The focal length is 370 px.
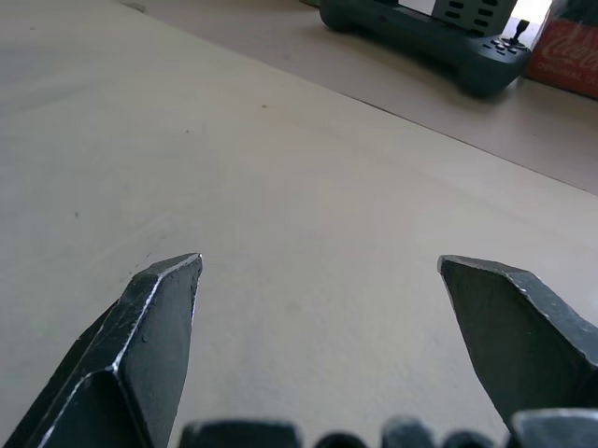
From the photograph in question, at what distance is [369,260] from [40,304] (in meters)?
0.144

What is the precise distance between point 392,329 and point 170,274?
0.106 m

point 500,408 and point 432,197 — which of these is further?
point 432,197

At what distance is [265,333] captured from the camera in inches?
5.81

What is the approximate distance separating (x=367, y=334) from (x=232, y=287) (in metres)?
0.062

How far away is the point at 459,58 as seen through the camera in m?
0.312

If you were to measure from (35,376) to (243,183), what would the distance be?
0.127 m

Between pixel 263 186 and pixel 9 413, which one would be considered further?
pixel 263 186

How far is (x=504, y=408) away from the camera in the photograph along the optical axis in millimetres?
73

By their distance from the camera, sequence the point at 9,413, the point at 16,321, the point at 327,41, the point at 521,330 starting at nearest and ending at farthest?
the point at 521,330 → the point at 9,413 → the point at 16,321 → the point at 327,41

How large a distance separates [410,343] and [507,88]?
30.3 cm

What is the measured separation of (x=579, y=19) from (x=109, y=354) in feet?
1.404

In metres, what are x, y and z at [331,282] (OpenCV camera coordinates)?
(0.014, 0.028, 0.168)

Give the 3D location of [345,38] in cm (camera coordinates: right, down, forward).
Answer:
(4.7, -19.0, 37.8)

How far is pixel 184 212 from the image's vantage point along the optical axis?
18.8 centimetres

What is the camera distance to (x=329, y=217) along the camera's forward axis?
0.647 ft

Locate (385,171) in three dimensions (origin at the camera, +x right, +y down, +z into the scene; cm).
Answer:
(5.4, -3.2, 22.9)

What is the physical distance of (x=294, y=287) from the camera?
16.4 cm

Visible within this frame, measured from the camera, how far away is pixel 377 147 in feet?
0.808

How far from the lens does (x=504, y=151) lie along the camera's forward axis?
0.262 meters

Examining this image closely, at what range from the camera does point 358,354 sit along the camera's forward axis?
0.146 m

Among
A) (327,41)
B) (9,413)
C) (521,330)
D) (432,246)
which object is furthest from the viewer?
(327,41)

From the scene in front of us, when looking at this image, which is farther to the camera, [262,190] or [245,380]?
[262,190]
